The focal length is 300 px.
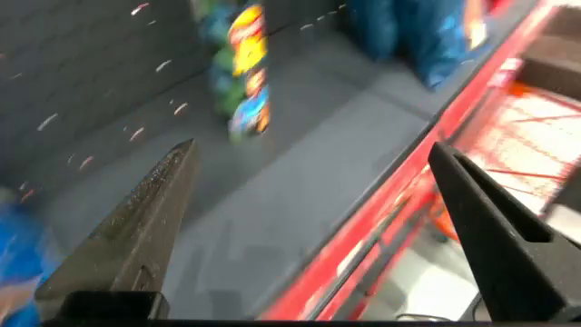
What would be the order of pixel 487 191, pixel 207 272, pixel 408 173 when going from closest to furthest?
pixel 487 191, pixel 207 272, pixel 408 173

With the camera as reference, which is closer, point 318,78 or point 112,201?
point 112,201

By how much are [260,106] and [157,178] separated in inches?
11.88

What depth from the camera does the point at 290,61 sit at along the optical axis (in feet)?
1.656

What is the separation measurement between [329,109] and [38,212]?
386 mm

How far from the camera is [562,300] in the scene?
64 millimetres

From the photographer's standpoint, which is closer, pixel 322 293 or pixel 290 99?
pixel 322 293

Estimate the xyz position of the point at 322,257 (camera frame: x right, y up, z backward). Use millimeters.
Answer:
(34, -95, -317)

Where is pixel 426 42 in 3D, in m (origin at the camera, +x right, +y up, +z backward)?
(0.218, 0.204, -0.477)

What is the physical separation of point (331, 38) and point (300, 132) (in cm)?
24.1

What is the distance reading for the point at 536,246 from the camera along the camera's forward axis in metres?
0.076

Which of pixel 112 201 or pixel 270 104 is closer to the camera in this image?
pixel 112 201

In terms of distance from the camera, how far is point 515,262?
0.077 m

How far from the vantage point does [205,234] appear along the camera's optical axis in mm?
322

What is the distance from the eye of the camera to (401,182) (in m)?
0.397

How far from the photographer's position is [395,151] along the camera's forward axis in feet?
1.298

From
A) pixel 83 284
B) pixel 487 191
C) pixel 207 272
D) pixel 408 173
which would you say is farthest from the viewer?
pixel 408 173

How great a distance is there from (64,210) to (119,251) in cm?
34.3

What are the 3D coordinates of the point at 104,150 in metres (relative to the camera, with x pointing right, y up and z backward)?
(-0.236, 0.023, -0.374)

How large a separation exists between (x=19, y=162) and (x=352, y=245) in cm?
38.3

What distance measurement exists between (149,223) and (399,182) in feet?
1.184

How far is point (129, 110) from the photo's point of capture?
384mm

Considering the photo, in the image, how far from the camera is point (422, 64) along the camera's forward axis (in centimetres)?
49.8
